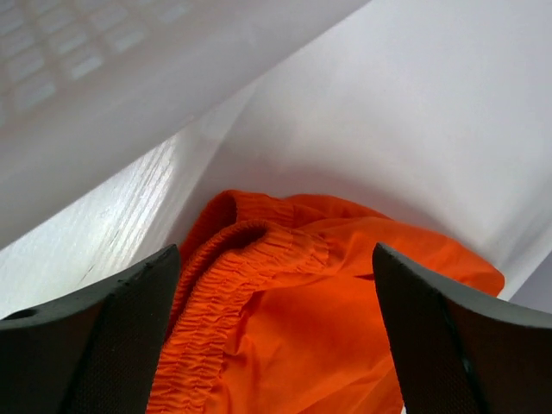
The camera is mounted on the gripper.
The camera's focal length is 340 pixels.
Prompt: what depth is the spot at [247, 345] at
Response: 237mm

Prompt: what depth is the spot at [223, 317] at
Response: 202mm

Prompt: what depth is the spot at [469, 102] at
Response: 274mm

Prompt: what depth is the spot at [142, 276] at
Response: 107mm

